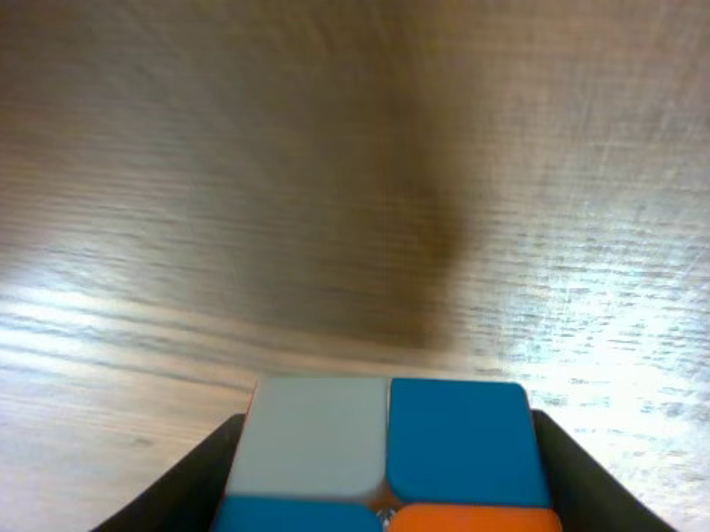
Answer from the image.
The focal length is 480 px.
For this image, determine the depth of pixel (x=204, y=362). Roughly is fine. Write numbers in words.
Fifteen centimetres.

Distance of pixel (x=95, y=358) from the lens? Roughly is fine. Write numbers in words.
Sixteen centimetres.

Report the point-to-point distance between pixel (x=645, y=228) and pixel (x=287, y=429). Roughly is fine. Write numbers in words.
Nine centimetres.

Seen from the camera, which is farther off, pixel (x=669, y=439) or pixel (x=645, y=228)?
Pixel (x=669, y=439).

Which is farther from the spot the photo was taken from, pixel (x=564, y=343) or pixel (x=287, y=429)?
Pixel (x=564, y=343).

I'd like the distance from the camera to pixel (x=692, y=238). Roughly is fine. Write numbers in words.
Eleven centimetres.

Estimate the distance that separates pixel (x=692, y=238) and pixel (x=95, y=358). Roughly is fine. Write numbers in words.
Eighteen centimetres.

